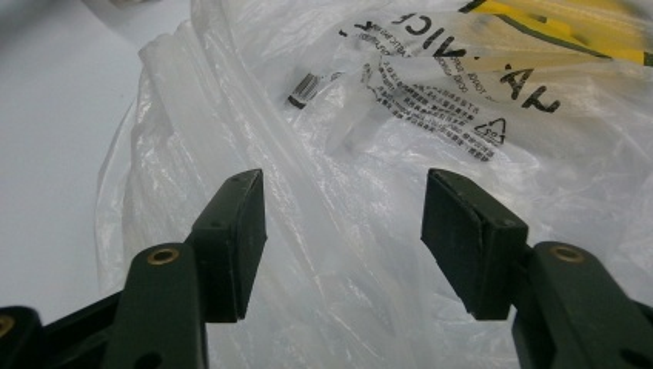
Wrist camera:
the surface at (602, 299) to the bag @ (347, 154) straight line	13.5 centimetres
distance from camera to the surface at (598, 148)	14.7 centimetres
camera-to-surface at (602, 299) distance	5.5 centimetres
